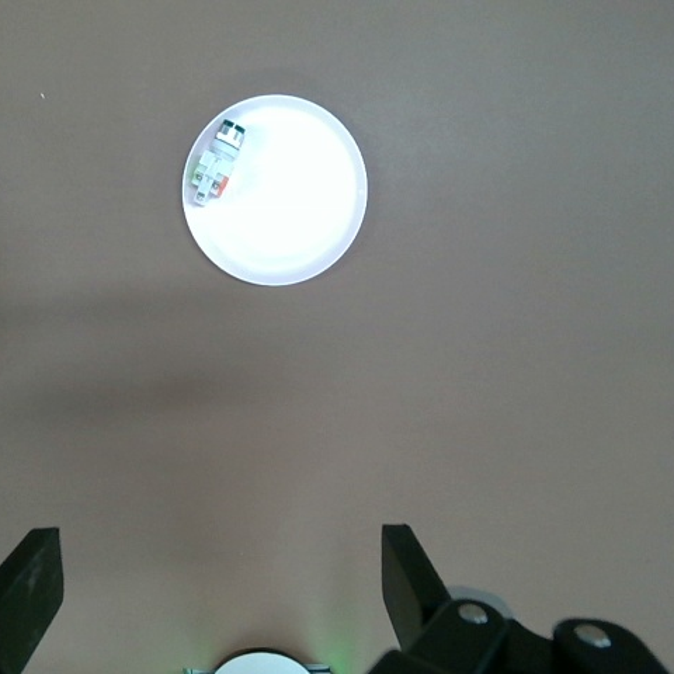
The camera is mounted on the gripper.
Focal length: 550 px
Q: Is the pale plate at (295, 212) on the gripper's right or left side?
A: Right
